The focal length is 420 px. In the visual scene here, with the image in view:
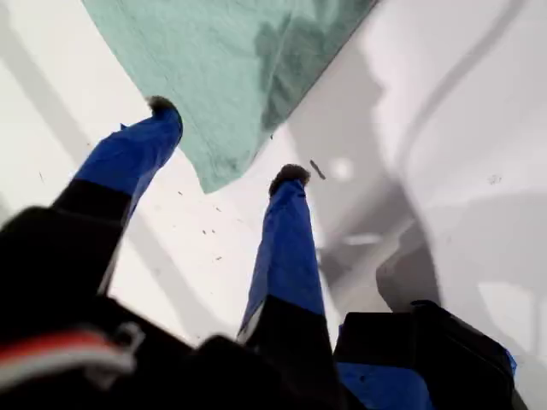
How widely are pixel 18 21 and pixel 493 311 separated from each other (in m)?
0.400

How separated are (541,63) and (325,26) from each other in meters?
0.113

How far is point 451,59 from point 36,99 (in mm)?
312

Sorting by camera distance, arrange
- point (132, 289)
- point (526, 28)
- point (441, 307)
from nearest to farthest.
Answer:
point (526, 28) < point (441, 307) < point (132, 289)

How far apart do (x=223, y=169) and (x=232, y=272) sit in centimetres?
9.0

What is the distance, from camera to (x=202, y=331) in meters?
0.383

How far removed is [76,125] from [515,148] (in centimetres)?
31.4

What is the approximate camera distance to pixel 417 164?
0.840 ft

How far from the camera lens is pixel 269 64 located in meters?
0.258

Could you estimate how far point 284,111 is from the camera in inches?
10.65

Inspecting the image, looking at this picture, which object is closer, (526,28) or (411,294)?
(526,28)

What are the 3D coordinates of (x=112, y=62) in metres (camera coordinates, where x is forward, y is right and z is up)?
(0.307, -0.115, 0.104)

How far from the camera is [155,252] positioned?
1.200 feet

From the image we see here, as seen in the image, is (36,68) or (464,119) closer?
(464,119)

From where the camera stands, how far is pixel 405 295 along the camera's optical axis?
294 mm

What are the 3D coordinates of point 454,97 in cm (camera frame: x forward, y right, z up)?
(23.5, 10.2, 6.0)

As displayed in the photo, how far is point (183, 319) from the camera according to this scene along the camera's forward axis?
1.266 ft

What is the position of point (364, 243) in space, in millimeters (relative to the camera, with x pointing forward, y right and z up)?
(289, 65, -27)

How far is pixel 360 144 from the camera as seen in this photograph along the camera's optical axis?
0.264 m

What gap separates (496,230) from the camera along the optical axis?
0.835ft

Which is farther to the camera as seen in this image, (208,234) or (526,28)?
(208,234)

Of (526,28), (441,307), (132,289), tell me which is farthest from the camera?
(132,289)

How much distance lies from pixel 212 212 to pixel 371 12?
178 millimetres
